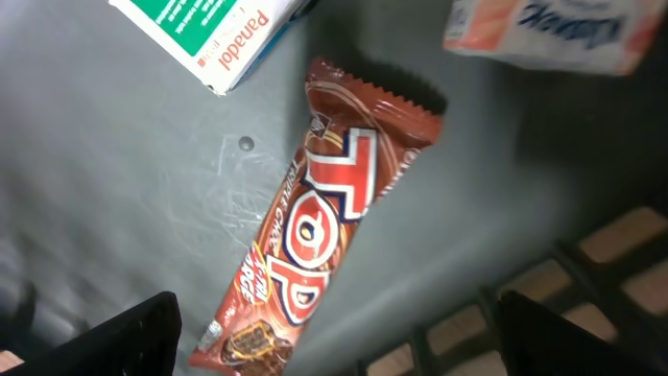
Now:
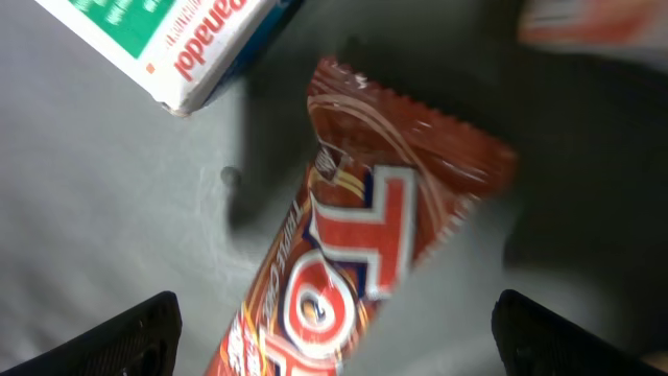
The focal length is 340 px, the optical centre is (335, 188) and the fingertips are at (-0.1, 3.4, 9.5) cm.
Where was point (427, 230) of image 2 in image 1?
[385, 170]
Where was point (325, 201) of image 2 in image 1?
[316, 151]
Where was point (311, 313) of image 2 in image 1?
[307, 235]
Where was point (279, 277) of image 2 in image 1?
[282, 213]
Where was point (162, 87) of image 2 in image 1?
[209, 75]
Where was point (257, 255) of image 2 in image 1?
[264, 206]
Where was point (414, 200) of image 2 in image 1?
[376, 150]
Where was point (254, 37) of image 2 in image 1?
[269, 43]
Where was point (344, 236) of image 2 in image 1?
[330, 175]
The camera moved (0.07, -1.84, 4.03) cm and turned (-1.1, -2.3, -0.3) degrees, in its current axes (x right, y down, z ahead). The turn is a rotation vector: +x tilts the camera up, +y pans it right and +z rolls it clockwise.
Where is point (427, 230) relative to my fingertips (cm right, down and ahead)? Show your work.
In image 1: (385, 170)
Lens distortion: small
Without the rotation = (385, 170) rotated by (1.1, 2.3, 0.3) degrees = (399, 164)
Disparity in y = 164 - 230 = -66 px
Pixels from centre = 164 - 188 = -24 px
Depth = (focal length * move down - pixels from centre * move ahead) / disparity = (340 * (-1.84) - (-24) * 4.03) / (-66) = (-625.6 - (-96.72)) / (-66) = -528.88 / (-66) = 8.0 cm
Right of the camera = (x - centre x) * depth / focal length = (427 - 335) * 8.0 / 340 = 2.2 cm
Down from the camera = (y - centre y) * depth / focal length = (230 - 188) * 8.0 / 340 = 1.0 cm
Offset = (right, down, depth) - fingertips = (2.2, 1.0, 8.0) - (-0.1, 3.4, 9.5) = (2.3, -2.4, -1.5) cm
Is that point where the fingertips would close? no
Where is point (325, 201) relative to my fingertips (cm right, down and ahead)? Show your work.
In image 1: (316, 151)
Lens distortion: small
Without the rotation = (316, 151) rotated by (1.1, 2.3, 0.3) degrees = (330, 144)
Disparity in y = 144 - 201 = -57 px
Pixels from centre = 144 - 188 = -44 px
Depth = (focal length * move down - pixels from centre * move ahead) / disparity = (340 * (-1.84) - (-44) * 4.03) / (-57) = (-625.6 - (-177.32)) / (-57) = -448.28 / (-57) = 7.9 cm
Right of the camera = (x - centre x) * depth / focal length = (325 - 335) * 7.9 / 340 = -0.2 cm
Down from the camera = (y - centre y) * depth / focal length = (201 - 188) * 7.9 / 340 = 0.3 cm
Offset = (right, down, depth) - fingertips = (-0.2, 0.3, 7.9) - (-0.1, 3.4, 9.5) = (-0.1, -3.1, -1.6) cm
Is that point where the fingertips would close? no
